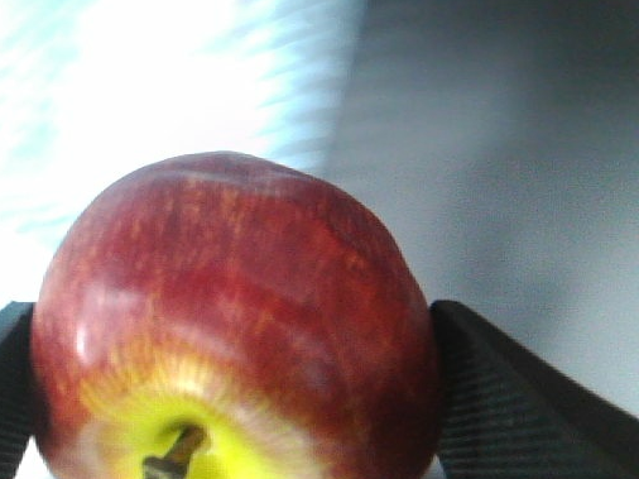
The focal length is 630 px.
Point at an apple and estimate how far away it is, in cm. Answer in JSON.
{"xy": [232, 349], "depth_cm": 8.1}
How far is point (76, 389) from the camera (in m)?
0.101
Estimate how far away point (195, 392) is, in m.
0.082
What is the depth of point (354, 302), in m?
0.098
